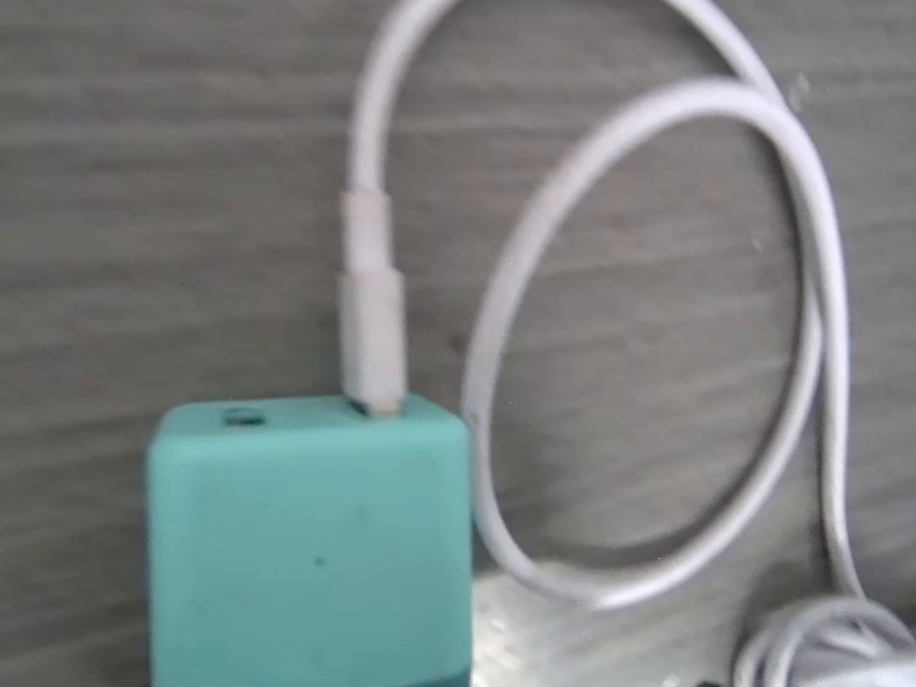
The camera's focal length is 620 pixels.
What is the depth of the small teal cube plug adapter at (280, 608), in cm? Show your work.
Real span: about 3.7 cm
Opposite edges: (150, 612), (470, 603)
Apparent span = sqrt((470 - 150)^2 + (612 - 603)^2) = 320 px
Distance from the camera = focal length * real span / apparent span = 620 * 3.7 / 320 = 7.2 cm
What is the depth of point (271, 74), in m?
0.086
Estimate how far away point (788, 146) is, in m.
0.115
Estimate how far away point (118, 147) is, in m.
0.081
